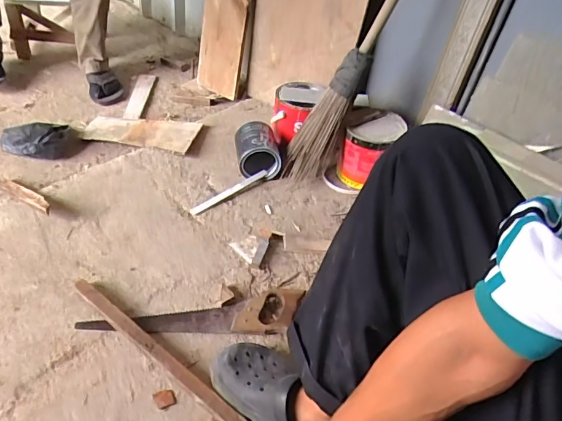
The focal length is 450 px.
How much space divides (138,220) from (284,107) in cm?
48.5

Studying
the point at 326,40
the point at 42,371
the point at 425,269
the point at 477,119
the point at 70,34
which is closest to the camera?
the point at 425,269

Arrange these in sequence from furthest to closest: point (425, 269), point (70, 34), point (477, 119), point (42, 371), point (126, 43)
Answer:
point (126, 43) → point (70, 34) → point (477, 119) → point (42, 371) → point (425, 269)

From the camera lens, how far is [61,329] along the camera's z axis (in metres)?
0.81

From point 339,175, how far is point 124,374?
727 millimetres

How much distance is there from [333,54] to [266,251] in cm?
67.2

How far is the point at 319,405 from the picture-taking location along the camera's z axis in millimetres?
633

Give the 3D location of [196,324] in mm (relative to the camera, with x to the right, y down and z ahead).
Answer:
(-160, 216, 847)

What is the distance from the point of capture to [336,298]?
59.4 centimetres

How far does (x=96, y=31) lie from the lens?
1379 millimetres

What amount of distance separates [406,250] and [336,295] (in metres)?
0.14

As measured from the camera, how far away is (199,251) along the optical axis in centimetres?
98.5

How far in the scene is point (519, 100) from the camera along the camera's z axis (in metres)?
1.04

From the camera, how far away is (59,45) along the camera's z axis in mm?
1635

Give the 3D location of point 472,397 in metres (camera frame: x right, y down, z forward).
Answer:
(0.161, 0.158, 0.392)

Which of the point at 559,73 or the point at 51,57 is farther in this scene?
the point at 51,57

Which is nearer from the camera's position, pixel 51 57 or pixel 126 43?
pixel 51 57

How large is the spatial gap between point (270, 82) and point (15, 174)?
80.7 centimetres

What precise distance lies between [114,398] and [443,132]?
0.65 m

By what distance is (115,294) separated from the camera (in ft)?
2.88

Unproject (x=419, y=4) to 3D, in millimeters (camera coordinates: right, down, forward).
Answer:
(318, -477, 1069)

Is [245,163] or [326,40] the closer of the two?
[245,163]

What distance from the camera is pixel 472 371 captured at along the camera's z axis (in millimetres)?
382
